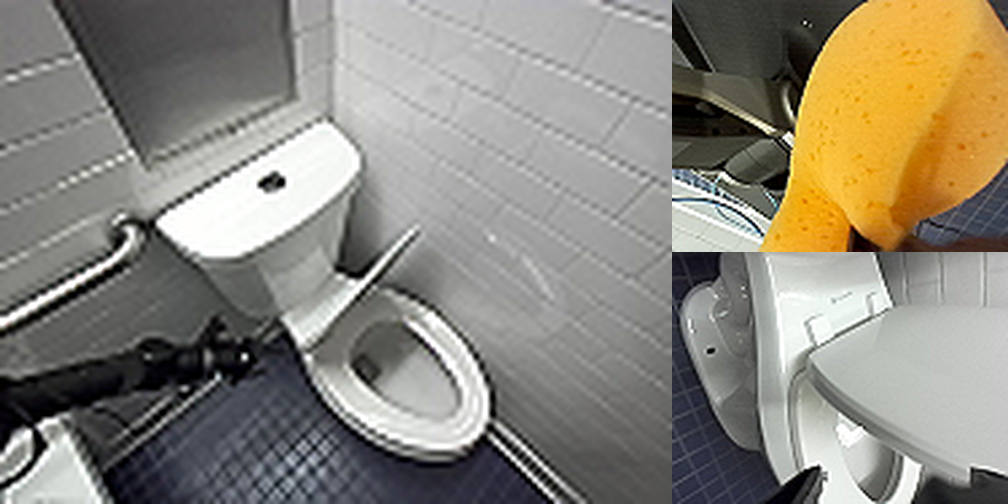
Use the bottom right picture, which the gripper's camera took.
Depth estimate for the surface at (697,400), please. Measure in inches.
25.1 in.
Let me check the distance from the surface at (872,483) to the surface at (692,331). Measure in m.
0.552 m.
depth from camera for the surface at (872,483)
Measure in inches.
19.4 in.
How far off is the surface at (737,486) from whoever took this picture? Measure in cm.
71.9 cm.
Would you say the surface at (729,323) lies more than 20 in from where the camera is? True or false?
True.
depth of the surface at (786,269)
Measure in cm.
31.6 cm.
